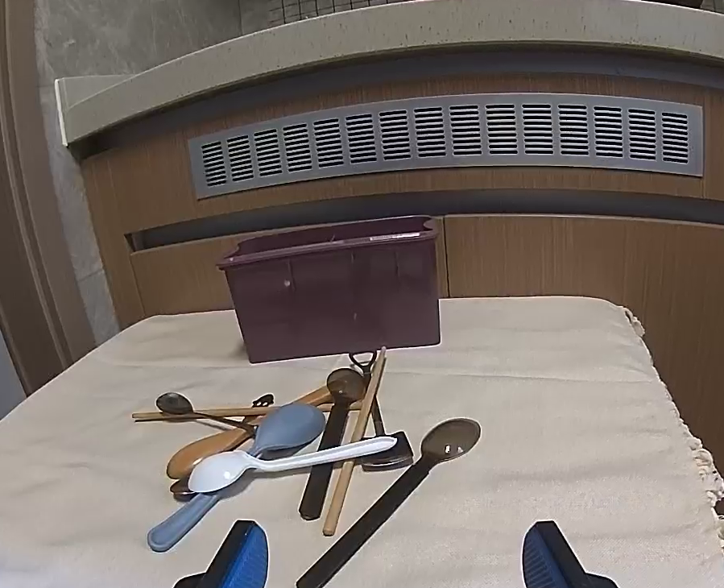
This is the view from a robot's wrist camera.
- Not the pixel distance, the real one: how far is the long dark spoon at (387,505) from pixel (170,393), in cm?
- 25.4 cm
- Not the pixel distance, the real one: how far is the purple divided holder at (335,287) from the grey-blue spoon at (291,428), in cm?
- 14.5 cm
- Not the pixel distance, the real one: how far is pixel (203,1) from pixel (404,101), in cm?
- 70.8 cm
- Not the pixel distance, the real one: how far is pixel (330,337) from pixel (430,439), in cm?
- 16.5 cm
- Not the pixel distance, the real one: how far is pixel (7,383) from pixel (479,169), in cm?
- 131.5 cm
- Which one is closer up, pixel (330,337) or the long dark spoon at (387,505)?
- the long dark spoon at (387,505)
